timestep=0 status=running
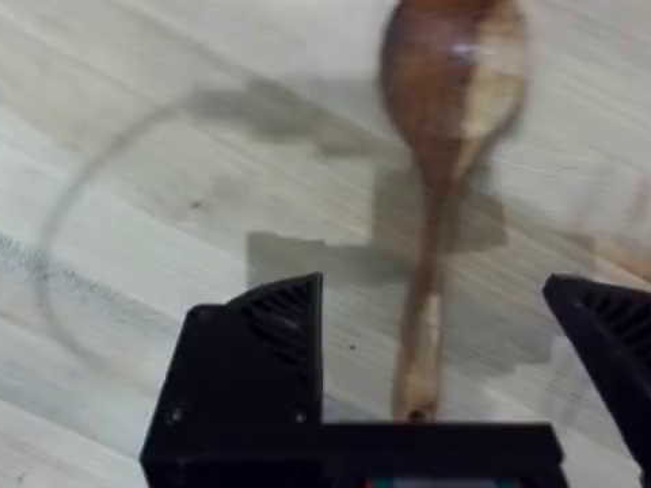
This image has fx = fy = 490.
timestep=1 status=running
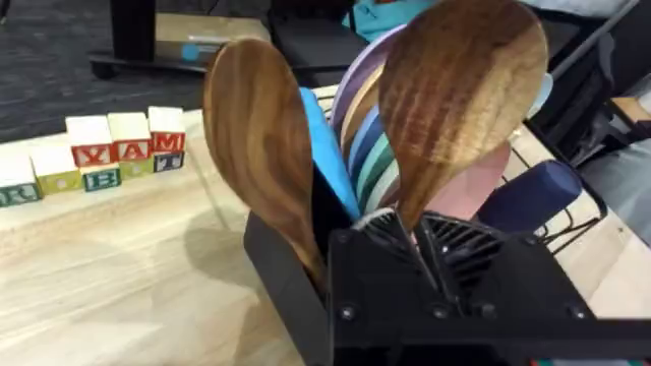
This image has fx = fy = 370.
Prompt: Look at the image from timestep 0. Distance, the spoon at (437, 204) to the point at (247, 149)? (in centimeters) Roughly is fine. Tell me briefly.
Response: 10 centimetres or so.

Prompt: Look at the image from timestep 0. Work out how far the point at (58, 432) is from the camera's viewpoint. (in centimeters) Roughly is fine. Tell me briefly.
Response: 28 centimetres.

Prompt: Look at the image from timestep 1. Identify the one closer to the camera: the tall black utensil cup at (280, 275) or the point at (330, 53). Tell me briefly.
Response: The tall black utensil cup at (280, 275) is closer.

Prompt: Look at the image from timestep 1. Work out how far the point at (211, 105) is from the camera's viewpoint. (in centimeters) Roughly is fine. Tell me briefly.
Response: Approximately 16 centimetres.

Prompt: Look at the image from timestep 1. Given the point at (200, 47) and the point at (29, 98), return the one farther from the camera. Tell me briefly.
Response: I'd go with the point at (200, 47).

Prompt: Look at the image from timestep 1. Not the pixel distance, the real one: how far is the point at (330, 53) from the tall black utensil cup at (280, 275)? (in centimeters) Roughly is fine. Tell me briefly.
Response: 126 centimetres

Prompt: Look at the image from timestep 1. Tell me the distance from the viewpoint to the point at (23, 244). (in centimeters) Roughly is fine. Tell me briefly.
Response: 29 centimetres.

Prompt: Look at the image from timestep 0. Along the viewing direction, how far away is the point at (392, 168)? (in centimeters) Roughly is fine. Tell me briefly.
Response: Close to 26 centimetres.

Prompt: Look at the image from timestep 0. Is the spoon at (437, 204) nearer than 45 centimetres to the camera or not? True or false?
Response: true

